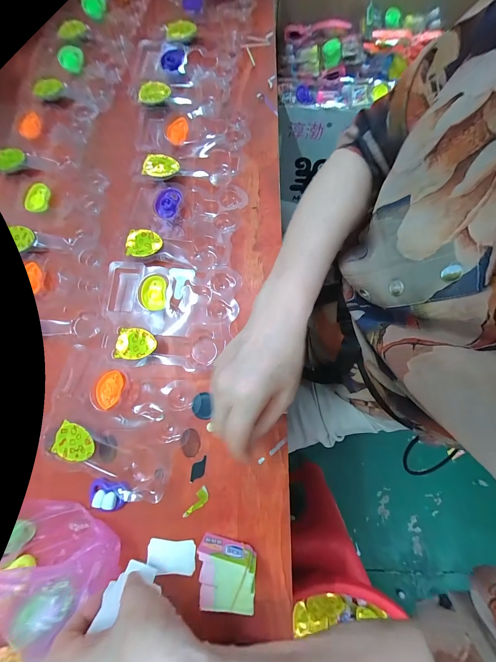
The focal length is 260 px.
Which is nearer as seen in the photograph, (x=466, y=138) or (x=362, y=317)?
(x=466, y=138)

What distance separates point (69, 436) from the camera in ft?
0.990

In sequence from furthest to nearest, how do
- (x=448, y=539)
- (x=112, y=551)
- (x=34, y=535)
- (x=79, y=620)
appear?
1. (x=448, y=539)
2. (x=34, y=535)
3. (x=112, y=551)
4. (x=79, y=620)

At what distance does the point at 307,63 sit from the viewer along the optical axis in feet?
1.985

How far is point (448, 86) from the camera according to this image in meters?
0.176

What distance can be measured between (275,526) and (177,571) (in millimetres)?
118

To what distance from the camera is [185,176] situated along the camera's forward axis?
1.216ft

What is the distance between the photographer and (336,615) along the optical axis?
1.545ft

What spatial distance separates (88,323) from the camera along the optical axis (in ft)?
1.124

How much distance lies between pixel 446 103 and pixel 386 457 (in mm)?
1030

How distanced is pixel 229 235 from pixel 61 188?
0.275 meters

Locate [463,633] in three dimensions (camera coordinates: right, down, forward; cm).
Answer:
(14.4, 20.1, 17.1)

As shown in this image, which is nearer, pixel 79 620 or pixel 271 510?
pixel 79 620

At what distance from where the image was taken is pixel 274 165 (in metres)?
0.397

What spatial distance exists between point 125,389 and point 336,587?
48.2cm

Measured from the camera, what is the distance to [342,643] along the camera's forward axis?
18.0cm

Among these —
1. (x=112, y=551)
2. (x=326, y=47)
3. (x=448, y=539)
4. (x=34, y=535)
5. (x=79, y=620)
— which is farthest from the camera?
(x=448, y=539)

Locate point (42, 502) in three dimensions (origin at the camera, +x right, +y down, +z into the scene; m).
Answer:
(-0.232, 0.194, 0.290)

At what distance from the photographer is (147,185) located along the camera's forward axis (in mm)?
384

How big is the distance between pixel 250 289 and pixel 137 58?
514 mm

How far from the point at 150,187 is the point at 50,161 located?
17.6 centimetres

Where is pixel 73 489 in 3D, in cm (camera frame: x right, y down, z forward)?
(-21.0, 19.2, 30.9)

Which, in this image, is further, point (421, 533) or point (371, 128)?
point (421, 533)
